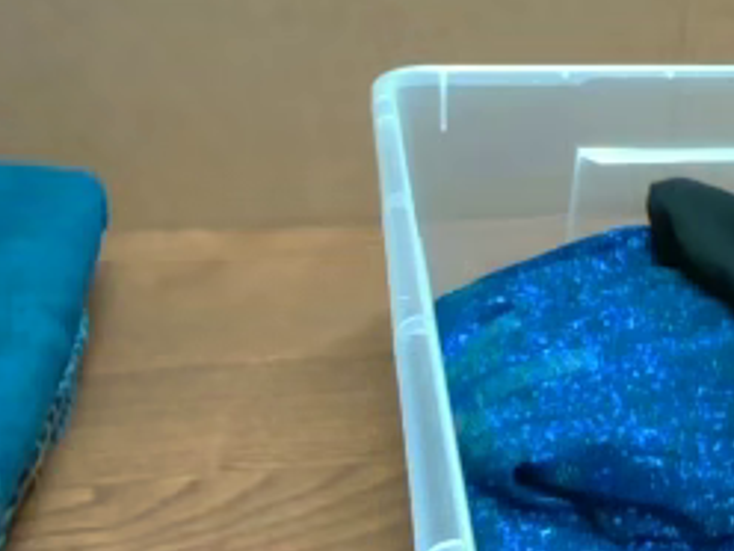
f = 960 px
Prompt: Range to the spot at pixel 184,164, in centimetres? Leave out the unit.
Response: 61.1

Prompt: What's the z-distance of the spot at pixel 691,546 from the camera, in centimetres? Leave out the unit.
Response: 27.1

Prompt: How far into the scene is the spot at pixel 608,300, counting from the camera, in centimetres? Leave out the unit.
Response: 36.2

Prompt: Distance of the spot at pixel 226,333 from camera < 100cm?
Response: yes

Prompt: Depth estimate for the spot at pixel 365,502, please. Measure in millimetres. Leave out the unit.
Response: 379

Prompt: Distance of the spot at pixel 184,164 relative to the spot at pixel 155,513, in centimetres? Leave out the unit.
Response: 27.7

